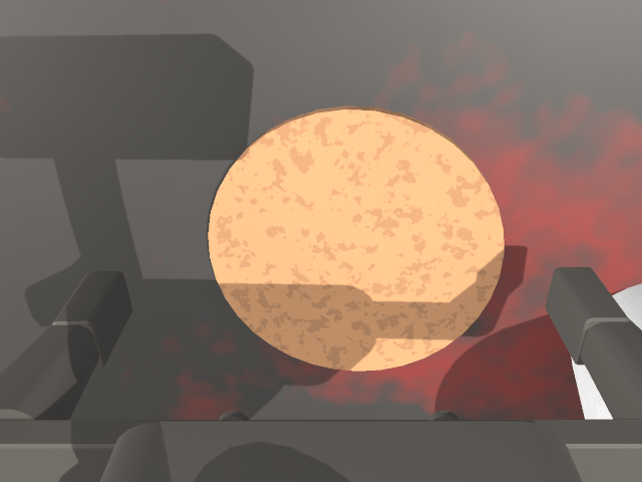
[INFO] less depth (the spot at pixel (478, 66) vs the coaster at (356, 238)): the spot at pixel (478, 66)
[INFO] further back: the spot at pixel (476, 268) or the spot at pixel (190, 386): the spot at pixel (190, 386)
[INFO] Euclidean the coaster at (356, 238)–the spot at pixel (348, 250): 0.5 cm
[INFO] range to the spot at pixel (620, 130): 14.0 cm
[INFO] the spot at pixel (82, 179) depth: 16.3 cm
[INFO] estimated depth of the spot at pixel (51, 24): 14.3 cm
